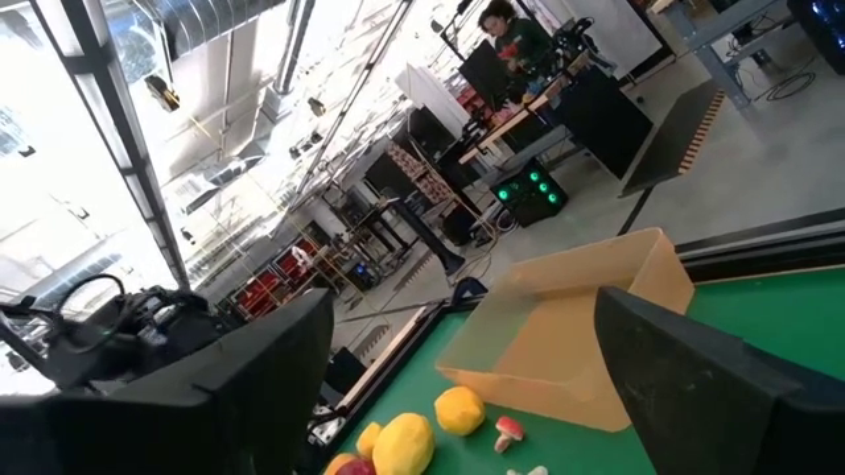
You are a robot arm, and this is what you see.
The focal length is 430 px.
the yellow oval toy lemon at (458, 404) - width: 5 centimetres
